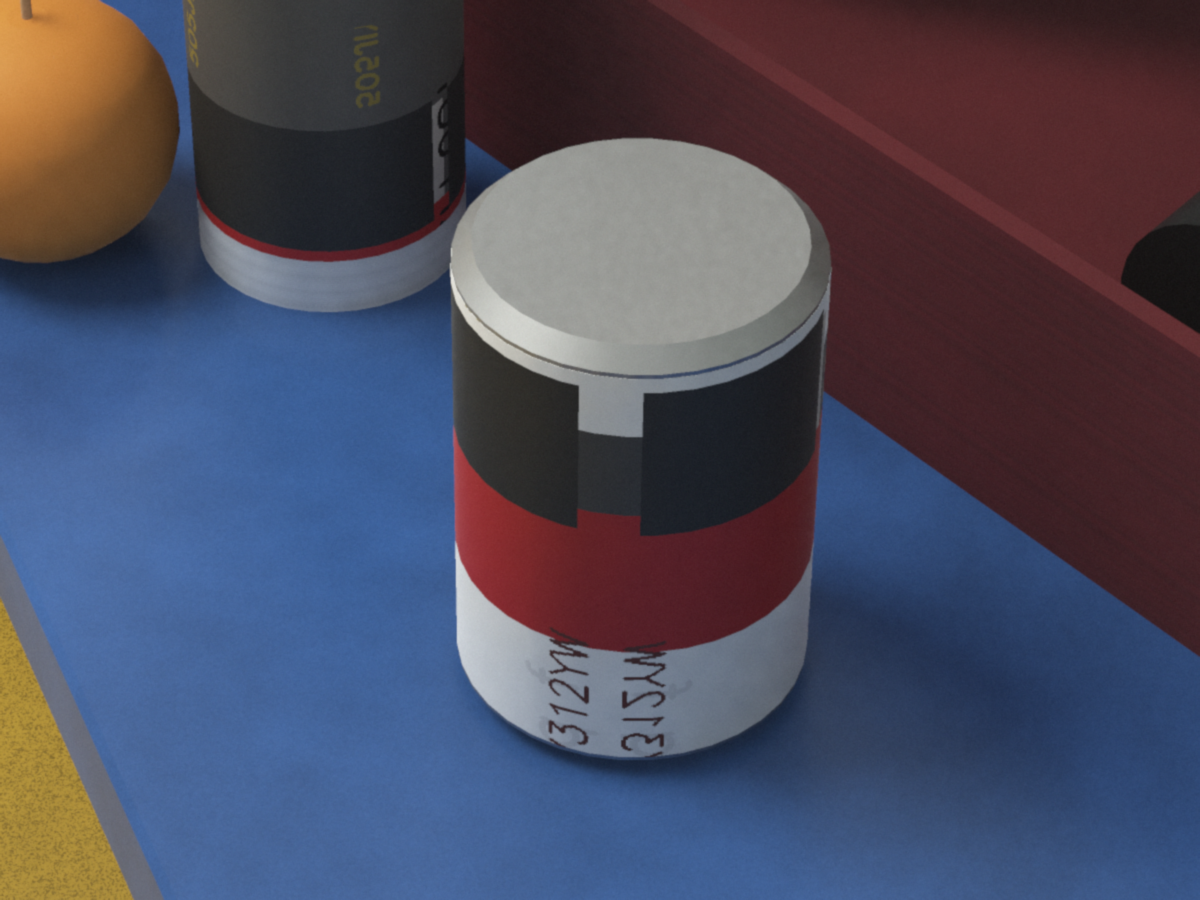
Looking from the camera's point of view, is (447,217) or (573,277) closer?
(573,277)

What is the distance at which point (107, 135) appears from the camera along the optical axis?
0.866 metres

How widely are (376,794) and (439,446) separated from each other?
0.360 feet

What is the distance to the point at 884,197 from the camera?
0.819m

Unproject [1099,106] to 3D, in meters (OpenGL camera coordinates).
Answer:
(0.126, 0.087, -0.951)

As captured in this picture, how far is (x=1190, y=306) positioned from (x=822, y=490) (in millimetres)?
92

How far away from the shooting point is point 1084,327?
78.4cm

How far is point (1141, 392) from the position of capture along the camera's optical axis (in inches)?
30.68

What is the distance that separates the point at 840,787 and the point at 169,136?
23.6 centimetres

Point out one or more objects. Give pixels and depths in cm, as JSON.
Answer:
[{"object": "can", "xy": [636, 444], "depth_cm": 71.6}]

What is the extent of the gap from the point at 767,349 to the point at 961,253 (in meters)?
0.107

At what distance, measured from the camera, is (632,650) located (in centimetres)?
75.1

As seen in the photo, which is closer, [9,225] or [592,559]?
[592,559]

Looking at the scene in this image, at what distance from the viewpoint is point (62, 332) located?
0.881 m

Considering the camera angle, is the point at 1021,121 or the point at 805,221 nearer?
the point at 805,221

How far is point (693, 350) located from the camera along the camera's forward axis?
70.6 cm

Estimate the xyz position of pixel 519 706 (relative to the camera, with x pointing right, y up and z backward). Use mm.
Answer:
(-17, -53, -773)

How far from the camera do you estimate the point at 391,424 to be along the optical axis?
33.76 inches
